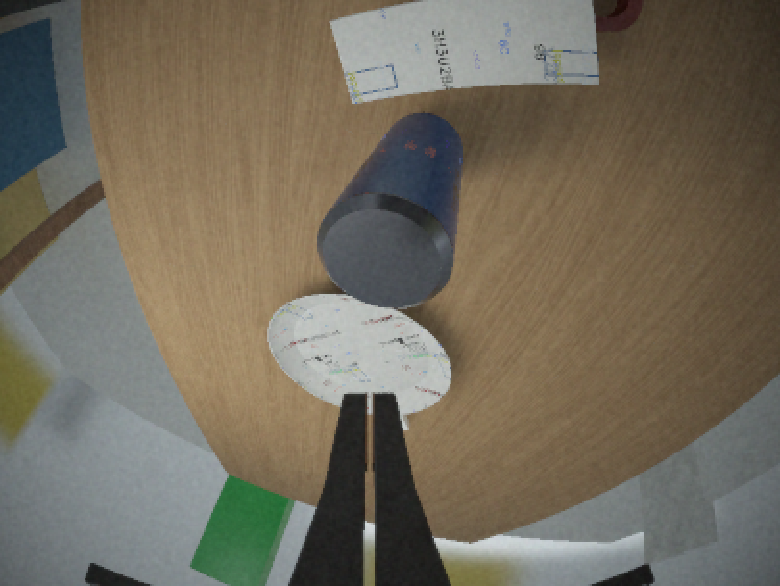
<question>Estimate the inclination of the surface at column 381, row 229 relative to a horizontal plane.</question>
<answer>0 degrees</answer>
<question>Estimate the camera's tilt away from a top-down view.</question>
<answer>43 degrees</answer>
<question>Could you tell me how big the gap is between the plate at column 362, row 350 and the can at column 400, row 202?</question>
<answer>107 mm</answer>
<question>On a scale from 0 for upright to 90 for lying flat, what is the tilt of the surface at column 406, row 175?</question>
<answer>0 degrees</answer>
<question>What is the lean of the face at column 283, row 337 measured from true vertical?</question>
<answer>57 degrees</answer>
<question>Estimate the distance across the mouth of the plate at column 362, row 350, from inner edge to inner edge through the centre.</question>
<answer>202 mm</answer>
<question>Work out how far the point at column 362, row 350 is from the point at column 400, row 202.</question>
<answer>284 mm</answer>
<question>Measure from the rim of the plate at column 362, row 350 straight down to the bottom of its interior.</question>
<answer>17 mm</answer>
